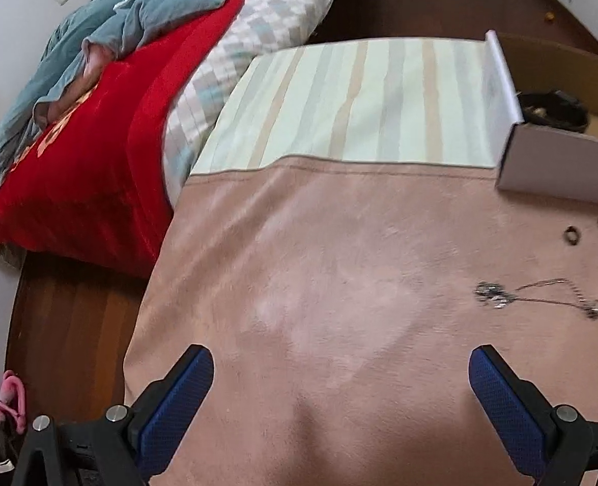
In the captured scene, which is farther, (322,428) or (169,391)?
(322,428)

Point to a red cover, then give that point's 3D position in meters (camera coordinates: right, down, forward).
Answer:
(82,139), at (-0.321, -0.151, 0.359)

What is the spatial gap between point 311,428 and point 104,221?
43.1 cm

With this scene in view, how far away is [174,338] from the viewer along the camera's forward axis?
0.754ft

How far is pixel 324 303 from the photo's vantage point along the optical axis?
20.4 cm

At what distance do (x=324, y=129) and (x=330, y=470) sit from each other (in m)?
0.268

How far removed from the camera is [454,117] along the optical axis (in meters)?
0.236

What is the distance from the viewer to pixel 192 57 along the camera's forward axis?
13.73 inches

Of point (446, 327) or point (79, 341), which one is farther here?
point (79, 341)

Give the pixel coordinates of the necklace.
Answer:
(540, 294)

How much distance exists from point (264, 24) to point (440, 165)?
386 mm

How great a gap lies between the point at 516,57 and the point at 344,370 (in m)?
0.289

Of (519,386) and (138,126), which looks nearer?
(519,386)

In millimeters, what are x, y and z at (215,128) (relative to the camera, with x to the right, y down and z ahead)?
(-97, -129, 329)

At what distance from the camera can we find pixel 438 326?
174 millimetres

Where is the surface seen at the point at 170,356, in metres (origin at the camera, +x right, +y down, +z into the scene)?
(-0.105, 0.089, 0.225)

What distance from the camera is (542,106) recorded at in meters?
0.197

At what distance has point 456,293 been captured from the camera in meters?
0.178

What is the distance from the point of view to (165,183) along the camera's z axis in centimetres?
32.2
